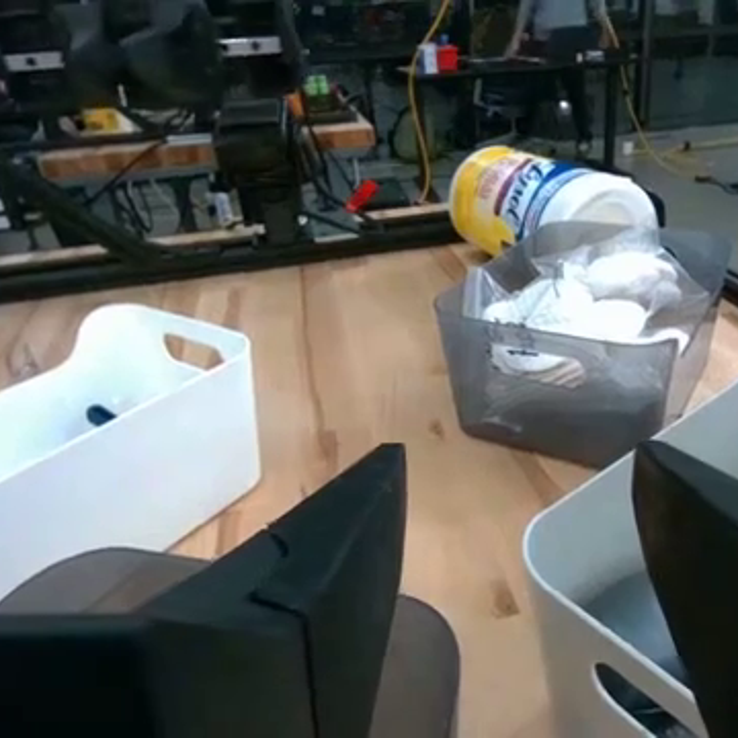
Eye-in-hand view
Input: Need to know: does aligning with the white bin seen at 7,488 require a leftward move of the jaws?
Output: yes
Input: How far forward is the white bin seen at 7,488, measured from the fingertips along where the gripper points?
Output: about 12.4cm
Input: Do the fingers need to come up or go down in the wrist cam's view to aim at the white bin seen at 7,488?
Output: down
